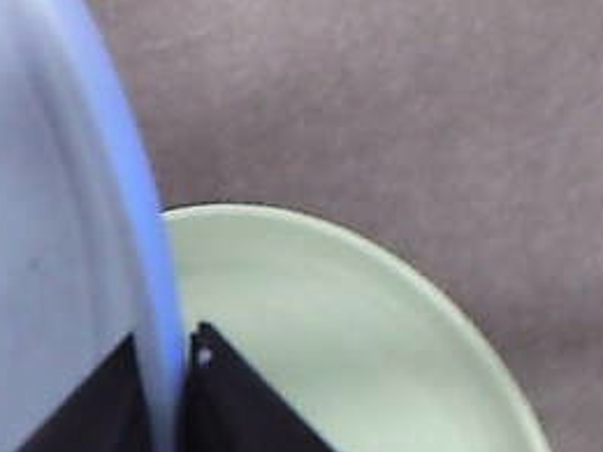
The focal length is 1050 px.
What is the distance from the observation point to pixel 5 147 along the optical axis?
0.134 m

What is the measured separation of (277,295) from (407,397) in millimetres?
49

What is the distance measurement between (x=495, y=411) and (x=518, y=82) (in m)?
0.093

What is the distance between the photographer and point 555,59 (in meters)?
0.308

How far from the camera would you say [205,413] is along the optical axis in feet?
0.352

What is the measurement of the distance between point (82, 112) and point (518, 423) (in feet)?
0.663

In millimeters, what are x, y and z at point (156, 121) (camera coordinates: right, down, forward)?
(-50, -36, 359)

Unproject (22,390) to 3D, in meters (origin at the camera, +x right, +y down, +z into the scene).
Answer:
(-0.039, 0.023, 0.147)

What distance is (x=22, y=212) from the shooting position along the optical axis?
13.7 centimetres

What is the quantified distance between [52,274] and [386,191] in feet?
0.652

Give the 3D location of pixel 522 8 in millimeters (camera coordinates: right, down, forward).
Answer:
(64, -63, 311)

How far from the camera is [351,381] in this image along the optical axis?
327 millimetres

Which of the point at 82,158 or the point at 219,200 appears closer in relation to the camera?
the point at 82,158

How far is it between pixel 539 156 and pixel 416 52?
0.048m

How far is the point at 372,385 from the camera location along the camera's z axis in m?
0.325

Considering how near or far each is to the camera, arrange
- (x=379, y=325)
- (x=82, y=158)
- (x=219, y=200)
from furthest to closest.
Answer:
(x=219, y=200)
(x=379, y=325)
(x=82, y=158)

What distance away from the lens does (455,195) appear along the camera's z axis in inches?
12.59

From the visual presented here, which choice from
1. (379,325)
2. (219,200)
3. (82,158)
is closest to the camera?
(82,158)

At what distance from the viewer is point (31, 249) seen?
0.138 meters

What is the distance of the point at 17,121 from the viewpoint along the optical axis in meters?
0.132

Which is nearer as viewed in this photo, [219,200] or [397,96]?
[397,96]

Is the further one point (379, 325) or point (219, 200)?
point (219, 200)
